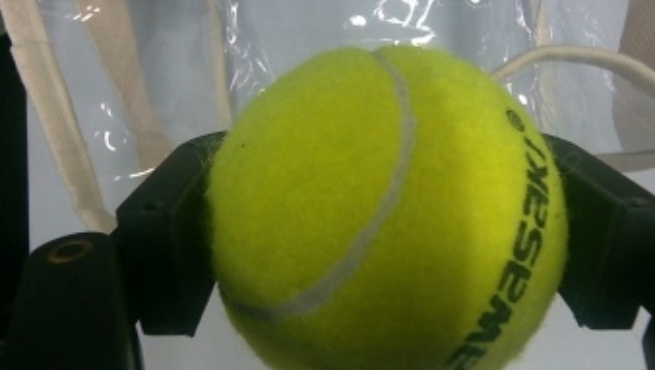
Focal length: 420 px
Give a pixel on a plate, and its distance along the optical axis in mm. No plate in view.
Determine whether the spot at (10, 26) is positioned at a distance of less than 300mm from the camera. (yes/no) Yes.
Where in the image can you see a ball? (388, 221)
